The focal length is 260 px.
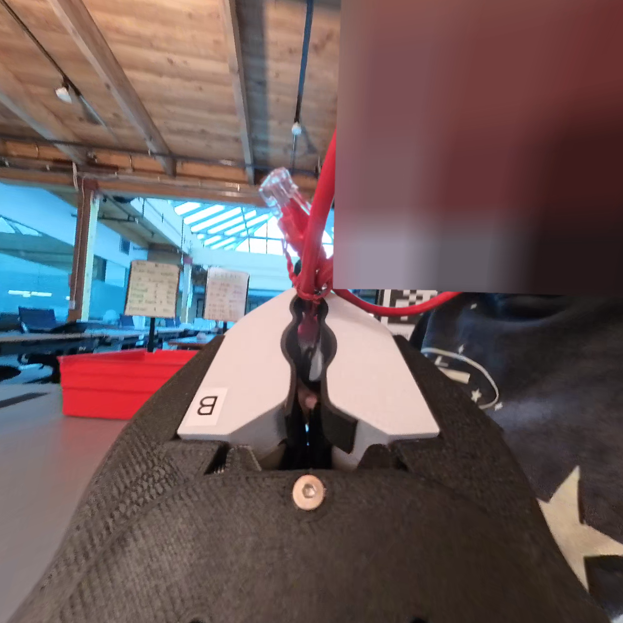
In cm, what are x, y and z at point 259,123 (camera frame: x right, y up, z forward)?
(-67.0, 239.8, 334.7)

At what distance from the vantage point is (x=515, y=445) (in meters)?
0.17

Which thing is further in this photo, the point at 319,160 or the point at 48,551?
the point at 319,160

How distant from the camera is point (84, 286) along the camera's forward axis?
13.013 feet

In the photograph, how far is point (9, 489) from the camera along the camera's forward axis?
0.839 feet

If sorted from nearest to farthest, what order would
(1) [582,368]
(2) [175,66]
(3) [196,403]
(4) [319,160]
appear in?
1. (3) [196,403]
2. (1) [582,368]
3. (2) [175,66]
4. (4) [319,160]

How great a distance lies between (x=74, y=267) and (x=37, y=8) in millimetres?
2855

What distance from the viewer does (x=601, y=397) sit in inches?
5.66

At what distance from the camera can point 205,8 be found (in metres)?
2.18

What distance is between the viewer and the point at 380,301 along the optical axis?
0.83 meters

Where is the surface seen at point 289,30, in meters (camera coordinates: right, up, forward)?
(-0.203, 2.460, 2.302)

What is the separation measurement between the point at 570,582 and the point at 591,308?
0.20 m

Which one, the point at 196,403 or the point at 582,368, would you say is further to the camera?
the point at 582,368

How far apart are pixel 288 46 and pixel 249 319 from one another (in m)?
3.39

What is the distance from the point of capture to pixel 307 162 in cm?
406.1

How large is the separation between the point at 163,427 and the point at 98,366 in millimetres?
510

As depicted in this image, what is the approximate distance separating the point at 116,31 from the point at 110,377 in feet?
11.71

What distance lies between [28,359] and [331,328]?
4317 mm

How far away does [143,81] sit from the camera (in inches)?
112.10

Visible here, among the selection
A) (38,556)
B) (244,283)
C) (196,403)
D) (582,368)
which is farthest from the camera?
(244,283)

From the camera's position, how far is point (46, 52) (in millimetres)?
2544

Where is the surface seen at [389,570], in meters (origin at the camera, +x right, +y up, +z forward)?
(0.012, -0.040, 0.040)
